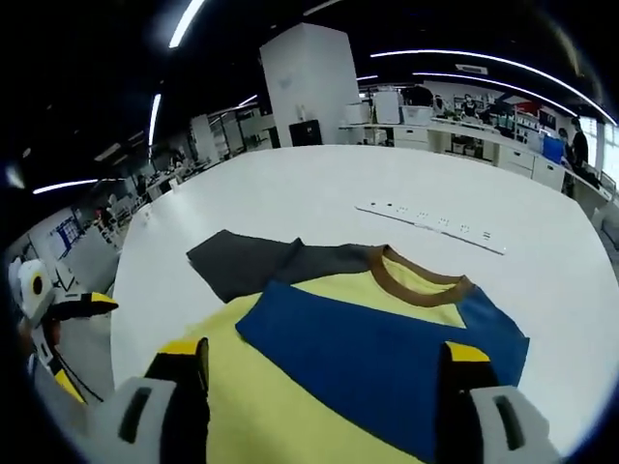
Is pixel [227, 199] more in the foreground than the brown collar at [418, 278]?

No

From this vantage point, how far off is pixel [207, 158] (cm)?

Approximately 489.2 cm

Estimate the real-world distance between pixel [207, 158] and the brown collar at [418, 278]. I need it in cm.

Approximately 637.0 cm

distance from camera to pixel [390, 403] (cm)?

Approximately 12.5 cm

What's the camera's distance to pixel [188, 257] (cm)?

Approximately 36.2 cm

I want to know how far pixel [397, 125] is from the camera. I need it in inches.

Approximately 68.6 in

